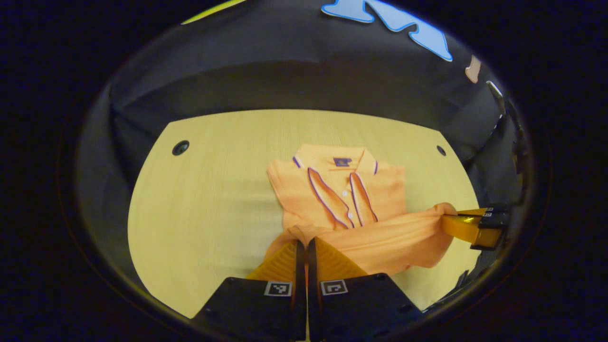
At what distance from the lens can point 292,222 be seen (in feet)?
0.797

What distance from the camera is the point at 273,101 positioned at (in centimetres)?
40.4

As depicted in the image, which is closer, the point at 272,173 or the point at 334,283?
the point at 334,283

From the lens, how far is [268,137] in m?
0.370

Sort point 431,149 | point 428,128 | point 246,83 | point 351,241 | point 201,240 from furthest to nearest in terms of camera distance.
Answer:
point 428,128, point 431,149, point 246,83, point 201,240, point 351,241

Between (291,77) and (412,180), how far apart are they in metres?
0.442

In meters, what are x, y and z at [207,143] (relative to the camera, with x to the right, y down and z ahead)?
(-0.256, -0.092, 0.341)

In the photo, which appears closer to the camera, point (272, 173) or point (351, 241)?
point (351, 241)

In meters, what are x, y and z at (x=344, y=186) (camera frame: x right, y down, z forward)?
(0.081, 0.029, 0.295)

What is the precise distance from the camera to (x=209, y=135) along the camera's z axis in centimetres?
35.7

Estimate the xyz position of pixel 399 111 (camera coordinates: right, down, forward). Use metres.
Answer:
(0.351, -0.261, 0.433)

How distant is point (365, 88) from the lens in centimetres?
35.7

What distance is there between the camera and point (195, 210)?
9.56 inches

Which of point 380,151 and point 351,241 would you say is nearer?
point 351,241

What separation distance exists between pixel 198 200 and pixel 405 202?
1.473ft

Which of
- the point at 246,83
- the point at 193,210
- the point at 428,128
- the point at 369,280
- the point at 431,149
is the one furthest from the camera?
the point at 428,128

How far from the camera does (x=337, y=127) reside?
0.415 m

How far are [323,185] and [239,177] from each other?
172 mm

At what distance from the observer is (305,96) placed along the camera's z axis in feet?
1.298

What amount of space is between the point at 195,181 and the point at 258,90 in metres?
0.319

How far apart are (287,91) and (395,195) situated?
410 millimetres

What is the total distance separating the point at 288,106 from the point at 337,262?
18.32 inches

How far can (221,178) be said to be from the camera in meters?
0.292
